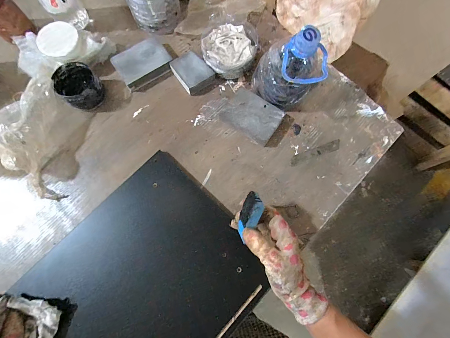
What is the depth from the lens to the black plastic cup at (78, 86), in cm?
42.4
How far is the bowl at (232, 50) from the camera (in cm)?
45.0
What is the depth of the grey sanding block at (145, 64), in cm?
44.9
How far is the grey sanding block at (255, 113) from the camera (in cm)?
42.5
